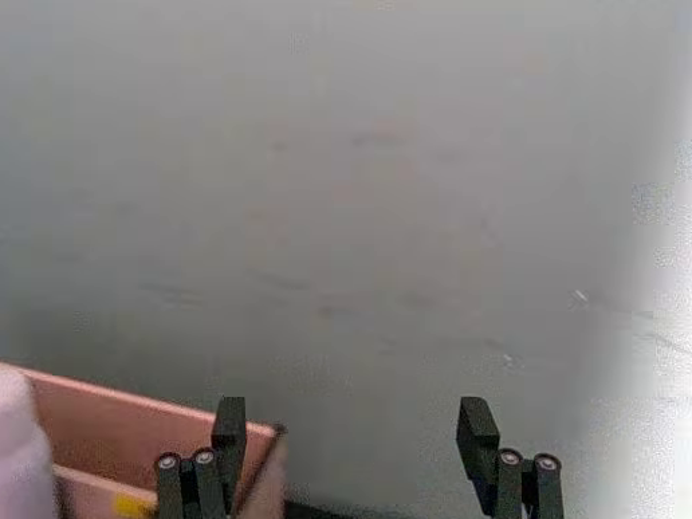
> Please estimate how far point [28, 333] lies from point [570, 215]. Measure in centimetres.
The Euclidean distance from point [28, 333] to point [570, 215] measures 42.8 cm.
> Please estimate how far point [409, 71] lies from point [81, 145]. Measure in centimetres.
The Euclidean distance from point [409, 71] to point [81, 145] measures 23.5 cm.
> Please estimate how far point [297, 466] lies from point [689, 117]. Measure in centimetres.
The Euclidean distance from point [297, 466] to point [689, 117] measures 35.7 cm.
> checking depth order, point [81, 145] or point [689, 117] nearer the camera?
Of the two, point [81, 145] and point [689, 117], the one nearest the camera is point [689, 117].
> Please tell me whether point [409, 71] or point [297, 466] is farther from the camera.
Of point [409, 71] and point [297, 466], the one sitting further away is point [297, 466].
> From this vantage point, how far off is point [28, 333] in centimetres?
The range from the camera to point [28, 333] is 43.6 cm.
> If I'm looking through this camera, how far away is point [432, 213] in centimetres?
The camera is separated from point [432, 213] by 33.2 cm.
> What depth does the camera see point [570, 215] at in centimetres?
Point [570, 215] appears at a camera distance of 31.6 cm.
